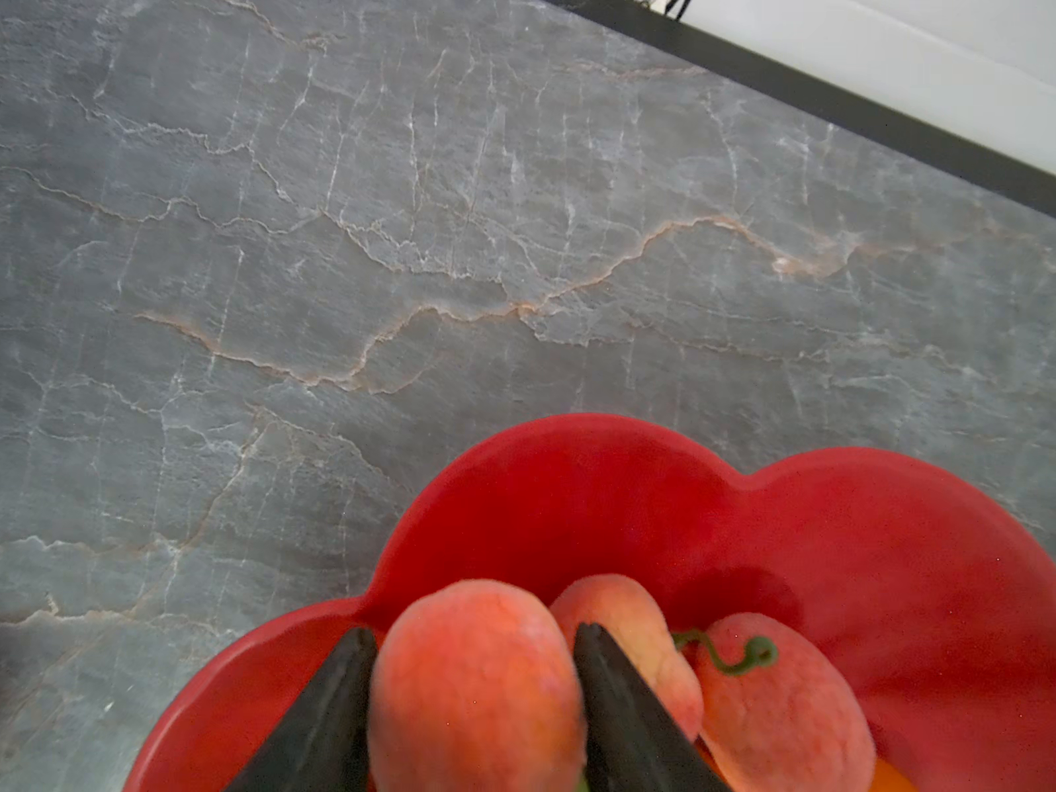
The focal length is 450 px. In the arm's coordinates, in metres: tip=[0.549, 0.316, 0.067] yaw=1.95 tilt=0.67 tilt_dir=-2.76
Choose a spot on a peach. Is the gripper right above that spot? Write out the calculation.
Peach: at (475, 712)
Spot straight below the gripper: (467, 649)
Gap right in the picture ≈ 0.001 m
Gap up in the picture ≈ -0.002 m
Picture right, in the arm's axes = (cos(yaw), sin(yaw)) = (cos(1.95), sin(1.95)) = (-0.370, 0.929)
Picture up, in the arm's axes = (-sin(yaw), cos(yaw)) = (-0.929, -0.370)
Move = gap right · picture right + gap up · picture up = 0.001 · (-0.370, 0.929) + (-0.002) · (-0.929, -0.370) = (0.001, 0.002) m
Goal = tip + move = (0.549, 0.316) + (0.001, 0.002) = (0.550, 0.318) m
Length of the move = √(0.001² + 0.002²) = 0.002 m
Lined up (within 0.02 m)? 0.002 < 0.02, so yes
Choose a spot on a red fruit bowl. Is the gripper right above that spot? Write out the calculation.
Red fruit bowl: at (854, 544)
Spot straight below the gripper: (467, 649)
Gap right in the picture ≈ 0.094 m
Gap up in the picture ≈ 0.018 m
Picture right, in the arm's axes = (cos(yaw), sin(yaw)) = (cos(1.95), sin(1.95)) = (-0.370, 0.929)
Picture up, in the arm's axes = (-sin(yaw), cos(yaw)) = (-0.929, -0.370)
Move = gap right · picture right + gap up · picture up = 0.094 · (-0.370, 0.929) + 0.018 · (-0.929, -0.370) = (-0.052, 0.081) m
Goal = tip + move = (0.549, 0.316) + (-0.052, 0.081) = (0.497, 0.397) m
Length of the move = √((-0.052)² + 0.081²) = 0.096 m
Lined up (within 0.02 m)? 0.096 ≥ 0.02, so no
